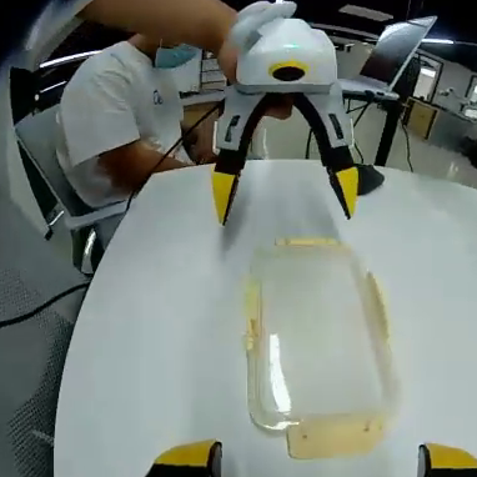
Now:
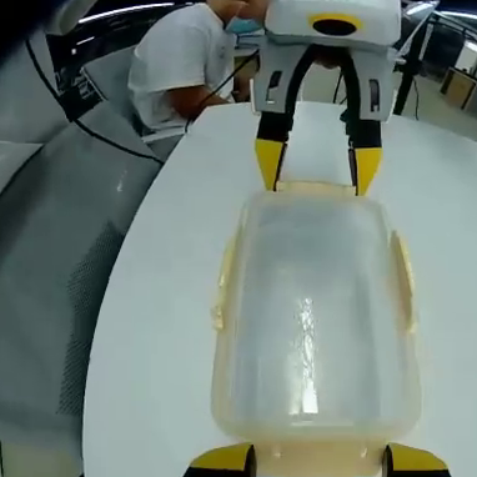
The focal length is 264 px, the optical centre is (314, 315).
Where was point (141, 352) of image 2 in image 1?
out of view
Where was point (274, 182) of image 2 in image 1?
moved
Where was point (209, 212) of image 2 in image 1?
[155, 421]
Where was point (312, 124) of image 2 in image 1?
[292, 200]
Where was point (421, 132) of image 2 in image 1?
[428, 193]
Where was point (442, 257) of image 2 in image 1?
out of view
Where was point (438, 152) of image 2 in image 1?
[457, 223]
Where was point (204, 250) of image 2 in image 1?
out of view
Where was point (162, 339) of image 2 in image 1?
out of view
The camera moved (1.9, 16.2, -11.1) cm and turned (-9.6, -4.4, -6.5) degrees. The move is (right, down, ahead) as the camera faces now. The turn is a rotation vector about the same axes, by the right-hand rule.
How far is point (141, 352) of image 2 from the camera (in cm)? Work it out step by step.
Match in image 1: out of view, so can't triangulate
Depth ~ 20.7 cm
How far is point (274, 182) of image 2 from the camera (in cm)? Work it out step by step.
Match in image 1: it moved, so can't triangulate
Depth ~ 18.6 cm
